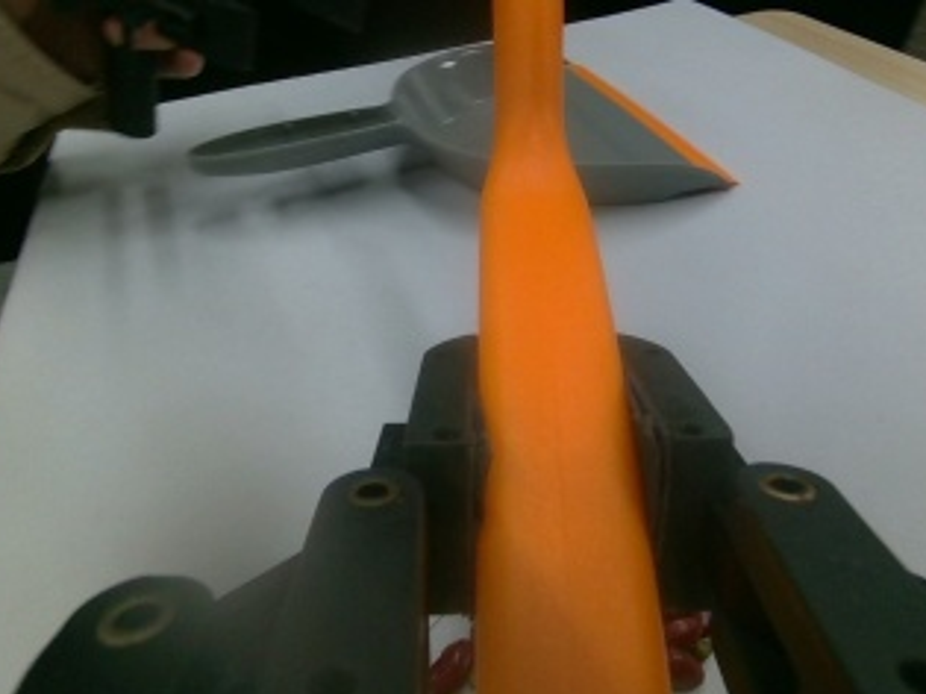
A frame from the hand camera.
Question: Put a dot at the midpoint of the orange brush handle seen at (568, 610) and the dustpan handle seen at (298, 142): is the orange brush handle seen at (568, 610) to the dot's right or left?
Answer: right

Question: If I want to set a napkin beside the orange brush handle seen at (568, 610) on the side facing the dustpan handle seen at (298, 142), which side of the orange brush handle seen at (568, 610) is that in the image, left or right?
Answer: left

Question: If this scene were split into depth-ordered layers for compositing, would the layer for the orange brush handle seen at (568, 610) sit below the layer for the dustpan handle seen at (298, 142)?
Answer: no

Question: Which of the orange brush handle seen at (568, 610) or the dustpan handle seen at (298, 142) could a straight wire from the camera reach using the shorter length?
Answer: the orange brush handle

